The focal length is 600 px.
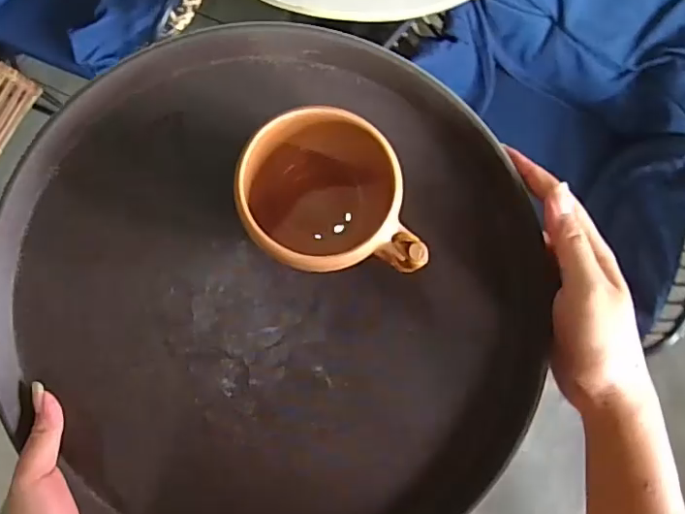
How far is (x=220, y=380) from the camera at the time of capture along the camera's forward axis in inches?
13.43

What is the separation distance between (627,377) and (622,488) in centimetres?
7.1

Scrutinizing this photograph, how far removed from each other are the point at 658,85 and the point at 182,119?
0.990 m

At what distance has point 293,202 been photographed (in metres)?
0.331

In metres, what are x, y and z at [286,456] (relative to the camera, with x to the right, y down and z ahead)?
(-0.032, 0.117, 0.337)

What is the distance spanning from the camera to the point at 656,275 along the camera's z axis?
985 millimetres

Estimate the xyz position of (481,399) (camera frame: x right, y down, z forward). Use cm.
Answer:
(8.3, 8.1, 33.8)

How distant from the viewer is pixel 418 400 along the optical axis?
0.340 metres

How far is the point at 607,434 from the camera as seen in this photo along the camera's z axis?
1.028ft

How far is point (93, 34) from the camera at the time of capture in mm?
1062

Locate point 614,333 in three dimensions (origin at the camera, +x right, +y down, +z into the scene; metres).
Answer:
(0.146, 0.035, 0.294)

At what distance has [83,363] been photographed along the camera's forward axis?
1.125ft

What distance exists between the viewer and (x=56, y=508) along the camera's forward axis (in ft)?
0.980

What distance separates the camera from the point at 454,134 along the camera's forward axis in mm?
354
